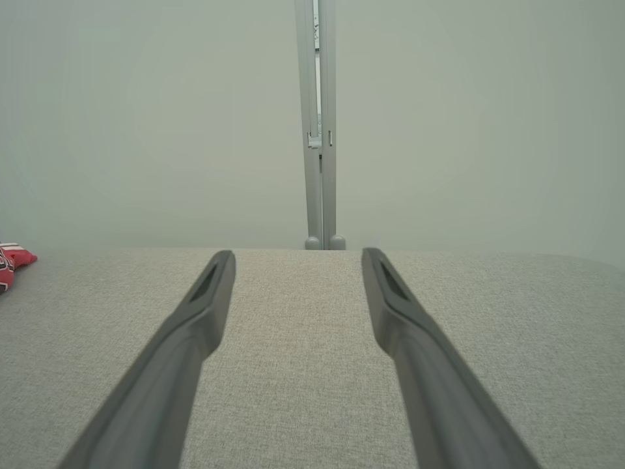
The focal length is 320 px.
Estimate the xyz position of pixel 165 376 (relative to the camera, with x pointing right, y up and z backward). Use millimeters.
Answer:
(-31, -30, -65)

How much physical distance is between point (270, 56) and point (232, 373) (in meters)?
0.618

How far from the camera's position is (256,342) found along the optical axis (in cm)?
28.9

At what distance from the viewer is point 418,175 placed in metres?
0.718

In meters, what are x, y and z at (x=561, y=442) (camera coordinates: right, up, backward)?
(0.158, -0.132, -0.209)

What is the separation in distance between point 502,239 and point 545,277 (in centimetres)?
40.6

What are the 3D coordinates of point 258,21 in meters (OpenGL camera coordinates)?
(-0.108, 0.424, -0.625)

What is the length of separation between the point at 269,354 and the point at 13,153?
2.955 feet

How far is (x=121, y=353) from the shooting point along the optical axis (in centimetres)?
28.0

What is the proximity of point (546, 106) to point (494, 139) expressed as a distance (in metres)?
0.108

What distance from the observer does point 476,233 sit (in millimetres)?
757

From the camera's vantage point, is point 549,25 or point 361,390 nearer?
point 361,390

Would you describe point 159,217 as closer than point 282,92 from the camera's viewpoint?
No

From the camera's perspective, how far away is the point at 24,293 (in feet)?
1.233

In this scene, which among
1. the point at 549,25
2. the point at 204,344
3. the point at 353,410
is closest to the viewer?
the point at 204,344

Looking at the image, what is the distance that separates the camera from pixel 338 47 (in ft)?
2.099

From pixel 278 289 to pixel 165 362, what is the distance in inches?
11.96

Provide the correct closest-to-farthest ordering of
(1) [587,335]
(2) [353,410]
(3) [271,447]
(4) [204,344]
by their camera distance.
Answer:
(4) [204,344]
(3) [271,447]
(2) [353,410]
(1) [587,335]

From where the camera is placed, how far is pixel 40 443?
0.206 meters

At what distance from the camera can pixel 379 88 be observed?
663mm

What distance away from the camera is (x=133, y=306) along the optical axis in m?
0.342

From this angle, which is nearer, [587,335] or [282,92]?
[587,335]

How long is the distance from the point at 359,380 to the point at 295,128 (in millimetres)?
568
